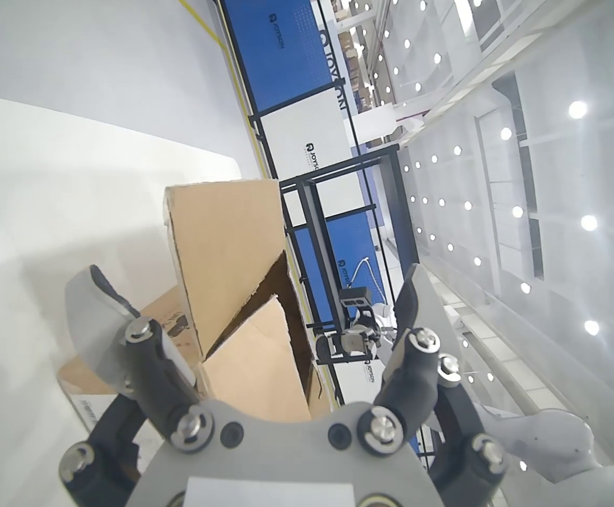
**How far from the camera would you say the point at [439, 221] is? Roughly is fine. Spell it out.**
twenty feet

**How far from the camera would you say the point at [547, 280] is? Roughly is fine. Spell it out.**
thirteen feet

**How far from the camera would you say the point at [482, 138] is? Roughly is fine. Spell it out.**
fifteen feet

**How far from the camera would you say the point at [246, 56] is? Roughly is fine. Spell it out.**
nine feet

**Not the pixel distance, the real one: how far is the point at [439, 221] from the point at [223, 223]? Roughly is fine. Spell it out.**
twenty-two feet

